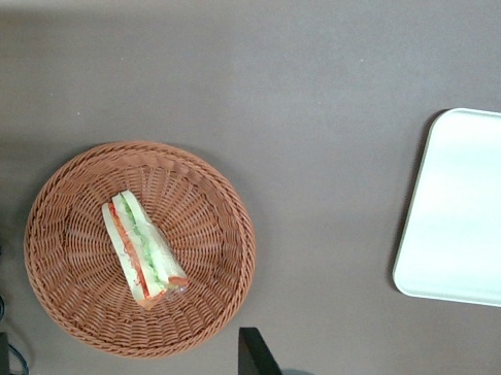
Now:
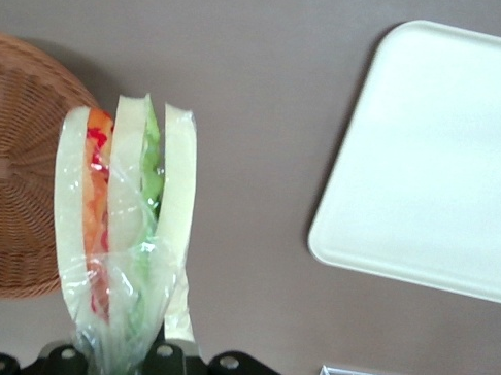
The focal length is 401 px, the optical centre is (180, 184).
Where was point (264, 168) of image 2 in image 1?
[352, 224]
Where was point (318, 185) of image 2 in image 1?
[395, 234]
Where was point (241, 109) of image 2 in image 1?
[332, 181]
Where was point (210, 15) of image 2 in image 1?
[306, 115]
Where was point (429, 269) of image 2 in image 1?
[491, 292]
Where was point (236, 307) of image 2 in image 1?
[336, 344]
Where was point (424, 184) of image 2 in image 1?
[477, 225]
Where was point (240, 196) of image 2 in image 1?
[335, 248]
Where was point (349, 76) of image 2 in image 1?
[411, 150]
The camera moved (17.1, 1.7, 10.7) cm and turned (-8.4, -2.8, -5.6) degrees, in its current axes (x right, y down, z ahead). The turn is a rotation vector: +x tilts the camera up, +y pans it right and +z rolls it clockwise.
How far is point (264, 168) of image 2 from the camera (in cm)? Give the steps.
In image 1: (352, 224)
Lens distortion: small
With the camera's turn undone = (352, 224) rotated by (8.4, 2.8, 5.6) degrees = (372, 183)
Disparity in x = 372 - 264 = 108 px
Pixels from centre = 372 - 180 = 192 px
Depth = (focal length * move right - pixels from centre * move ahead) / disparity = (401 * 17.1 - 192 * 10.7) / 108 = (6857.1 - 2054.4) / 108 = 4802.7 / 108 = 44.5 cm
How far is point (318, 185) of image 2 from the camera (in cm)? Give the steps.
In image 1: (395, 234)
Lens distortion: small
With the camera's turn undone = (395, 234) rotated by (8.4, 2.8, 5.6) degrees = (415, 198)
Disparity in x = 415 - 318 = 97 px
Pixels from centre = 415 - 180 = 235 px
Depth = (focal length * move right - pixels from centre * move ahead) / disparity = (401 * 17.1 - 235 * 10.7) / 97 = (6857.1 - 2514.5) / 97 = 4342.6 / 97 = 44.8 cm
